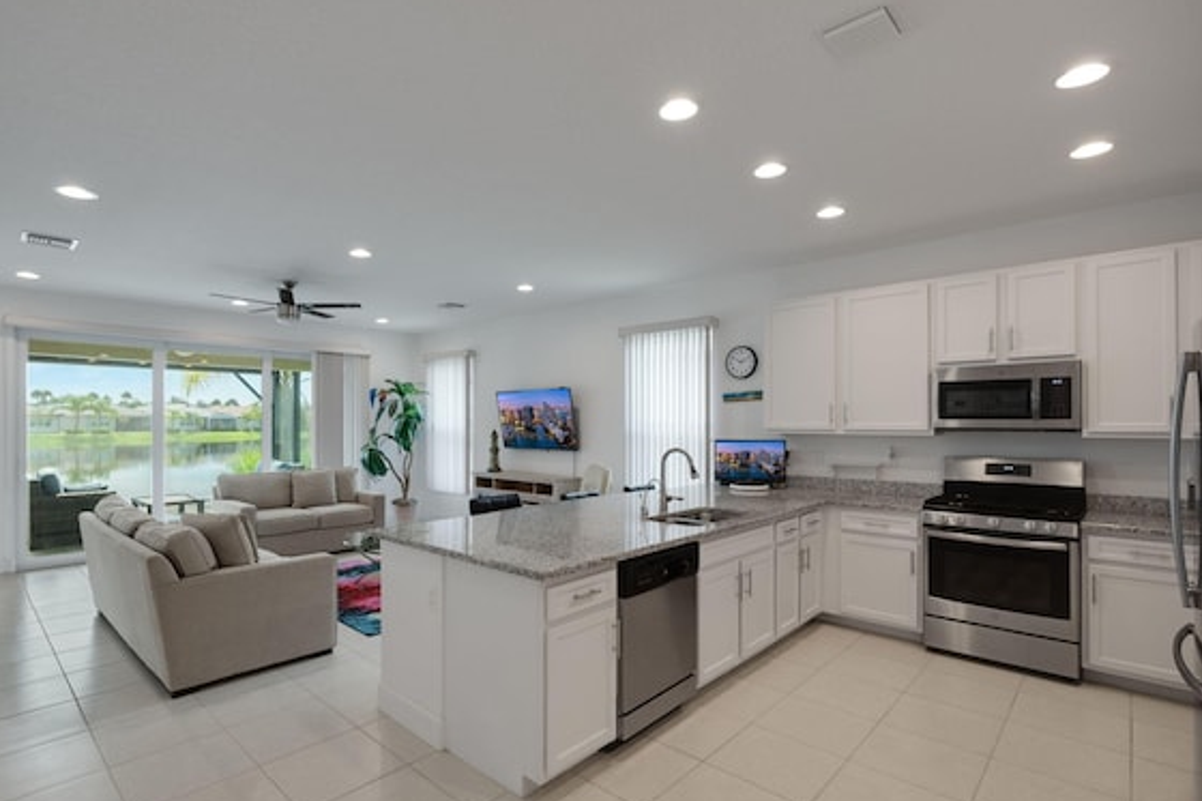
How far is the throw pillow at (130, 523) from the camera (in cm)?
379.3
